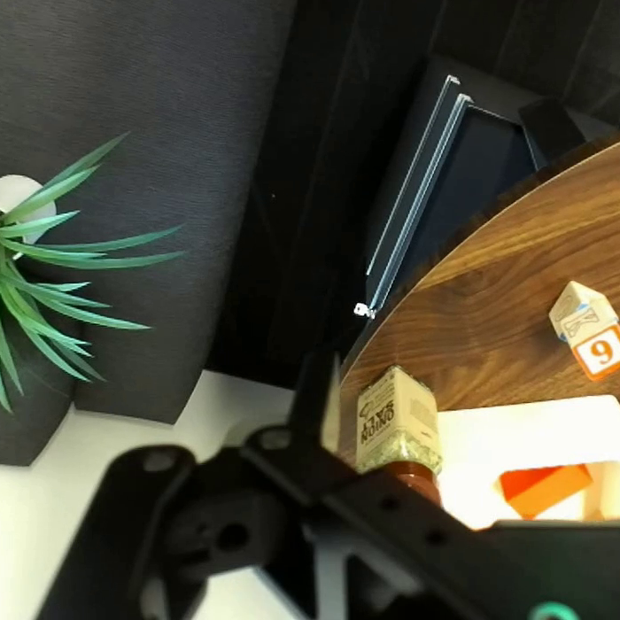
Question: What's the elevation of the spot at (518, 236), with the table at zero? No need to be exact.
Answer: 0 cm.

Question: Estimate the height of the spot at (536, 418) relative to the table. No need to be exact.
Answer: 2 cm.

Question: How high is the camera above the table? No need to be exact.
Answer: 39 cm.

